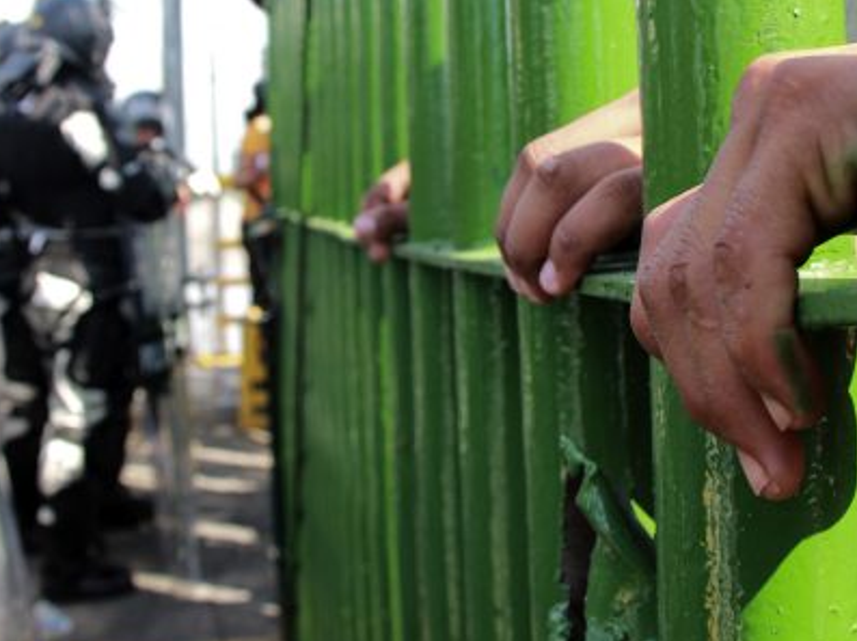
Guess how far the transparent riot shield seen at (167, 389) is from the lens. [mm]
4890 millimetres
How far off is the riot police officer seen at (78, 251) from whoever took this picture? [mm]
4877 millimetres
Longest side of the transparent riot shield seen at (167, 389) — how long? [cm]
96.9 centimetres
